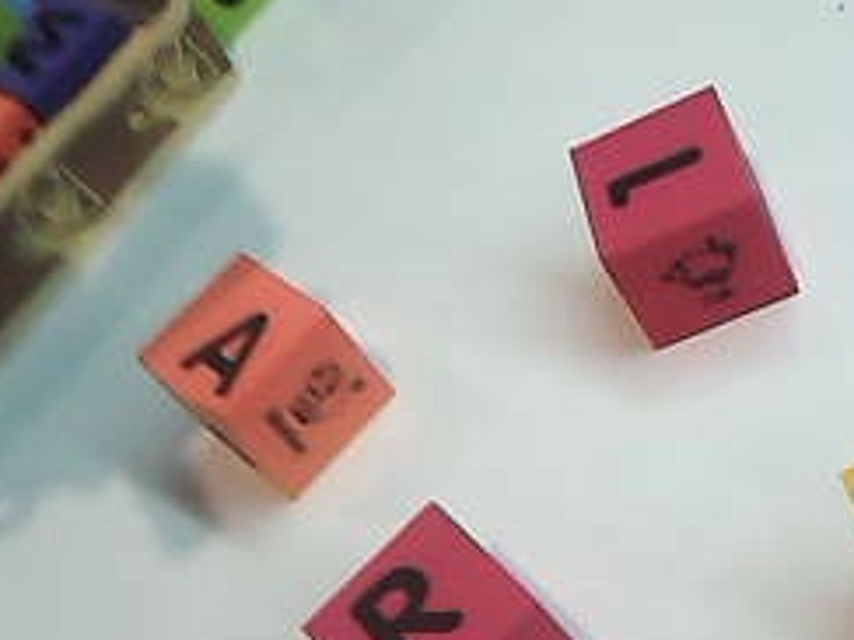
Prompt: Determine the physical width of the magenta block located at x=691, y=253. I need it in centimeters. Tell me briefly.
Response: Maybe 4.9 cm.

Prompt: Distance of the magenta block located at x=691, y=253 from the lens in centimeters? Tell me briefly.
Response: Looks like 47.7 cm.

